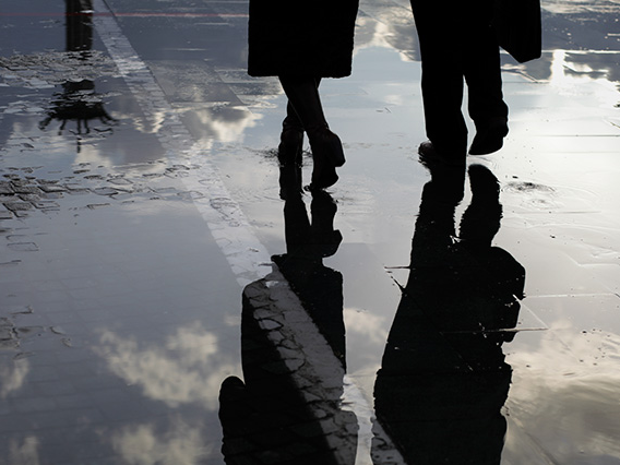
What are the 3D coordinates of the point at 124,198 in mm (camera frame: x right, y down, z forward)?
(-902, -168, 5281)

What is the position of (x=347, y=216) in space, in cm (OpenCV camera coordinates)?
(18, -8, 517)

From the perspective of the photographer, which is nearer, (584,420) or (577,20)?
(584,420)

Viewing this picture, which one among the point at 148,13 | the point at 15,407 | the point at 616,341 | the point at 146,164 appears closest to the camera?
the point at 15,407

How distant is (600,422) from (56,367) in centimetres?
174

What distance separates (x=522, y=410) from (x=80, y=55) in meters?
6.14

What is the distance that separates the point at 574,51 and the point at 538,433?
23.7ft

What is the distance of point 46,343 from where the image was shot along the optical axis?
3718 millimetres

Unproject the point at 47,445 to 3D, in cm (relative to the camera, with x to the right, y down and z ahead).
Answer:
(-74, 61, 307)

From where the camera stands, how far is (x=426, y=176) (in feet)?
19.4

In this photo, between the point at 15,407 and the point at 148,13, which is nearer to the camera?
the point at 15,407

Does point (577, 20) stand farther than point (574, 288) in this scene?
Yes

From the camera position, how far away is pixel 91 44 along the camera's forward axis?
9.13 meters

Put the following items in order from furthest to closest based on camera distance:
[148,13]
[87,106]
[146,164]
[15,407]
[148,13]
[87,106]
[146,164]
[15,407]

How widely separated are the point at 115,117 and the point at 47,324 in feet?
10.3

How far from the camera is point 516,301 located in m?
4.26

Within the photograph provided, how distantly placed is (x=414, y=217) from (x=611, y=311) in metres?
1.27

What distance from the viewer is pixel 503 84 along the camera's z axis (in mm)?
8250

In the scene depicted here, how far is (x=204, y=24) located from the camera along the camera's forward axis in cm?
1055

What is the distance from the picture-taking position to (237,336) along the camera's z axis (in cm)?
383

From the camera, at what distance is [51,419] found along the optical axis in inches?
127

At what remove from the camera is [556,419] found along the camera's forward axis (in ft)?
10.9

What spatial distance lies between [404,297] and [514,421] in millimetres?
1036
